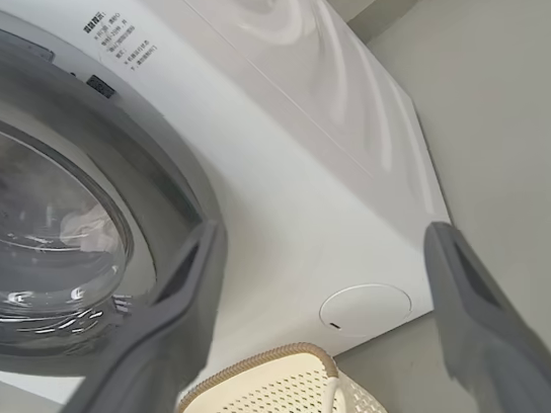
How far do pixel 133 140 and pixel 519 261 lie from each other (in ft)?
1.533

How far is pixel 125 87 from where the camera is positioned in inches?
16.08

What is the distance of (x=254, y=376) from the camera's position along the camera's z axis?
0.631m

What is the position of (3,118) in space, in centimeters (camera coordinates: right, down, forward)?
(-20.6, -6.6, 38.6)

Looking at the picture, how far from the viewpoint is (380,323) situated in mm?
620

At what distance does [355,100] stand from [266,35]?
167 mm

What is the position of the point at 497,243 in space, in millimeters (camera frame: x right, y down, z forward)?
(286, 48, 620)

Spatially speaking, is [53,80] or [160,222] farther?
[160,222]

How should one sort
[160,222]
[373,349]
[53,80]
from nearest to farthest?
[53,80], [160,222], [373,349]

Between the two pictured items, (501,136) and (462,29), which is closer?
(501,136)

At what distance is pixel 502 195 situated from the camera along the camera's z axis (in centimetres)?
65.9

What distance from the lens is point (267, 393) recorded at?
652 millimetres

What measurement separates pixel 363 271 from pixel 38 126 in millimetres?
348

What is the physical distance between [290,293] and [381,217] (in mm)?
151

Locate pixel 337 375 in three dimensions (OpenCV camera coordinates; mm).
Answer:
(63, 173, 505)

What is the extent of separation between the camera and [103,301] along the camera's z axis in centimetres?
58.3

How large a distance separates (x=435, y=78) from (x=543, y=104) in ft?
0.895

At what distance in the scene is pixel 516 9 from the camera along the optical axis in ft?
2.844

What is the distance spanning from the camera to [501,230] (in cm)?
62.8

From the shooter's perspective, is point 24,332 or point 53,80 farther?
point 24,332

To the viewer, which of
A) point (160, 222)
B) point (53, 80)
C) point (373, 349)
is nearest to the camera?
point (53, 80)

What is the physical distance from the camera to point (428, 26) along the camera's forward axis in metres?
1.067
